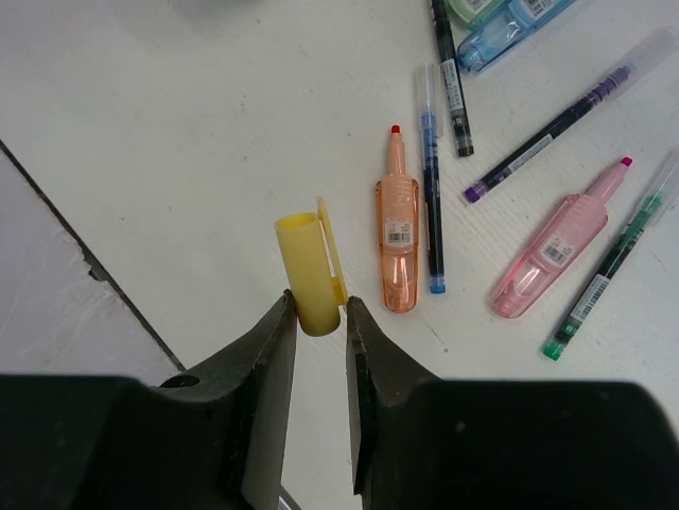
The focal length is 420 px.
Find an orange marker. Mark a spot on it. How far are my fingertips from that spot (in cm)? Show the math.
Where the fingertips would meet: at (322, 307), depth ≈ 14.9 cm
Orange marker: at (397, 191), depth ≈ 25.6 cm
Ahead = object depth − fingertip depth = 25.6 − 14.9 = 10.7 cm
Right of the fingertips ≈ 4.2 cm
Down from the fingertips ≈ -5.9 cm
Distance = √(ahead² + right² + down²) = √(10.7² + 4.2² + (-5.9)²) = 12.9 cm
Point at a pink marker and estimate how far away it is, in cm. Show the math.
Pixel: (580, 217)
Edges: (497, 312), (631, 160)
Span in pixels = √((631 − 497)² + (312 − 160)²) = 203 px
Physical span ≈ 11.7 cm
Depth = focal length × physical span ÷ span in pixels = 420 × 11.7 ÷ 203 = 24.2 cm
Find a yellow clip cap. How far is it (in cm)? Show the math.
Pixel: (319, 291)
Edges: (299, 214), (329, 331)
Span in pixels = √((329 − 299)² + (331 − 214)²) = 121 px
Physical span ≈ 4.0 cm
Depth = focal length × physical span ÷ span in pixels = 420 × 4.0 ÷ 121 = 13.9 cm
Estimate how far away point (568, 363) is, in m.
0.261
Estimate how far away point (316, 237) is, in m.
0.133
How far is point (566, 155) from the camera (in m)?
0.250
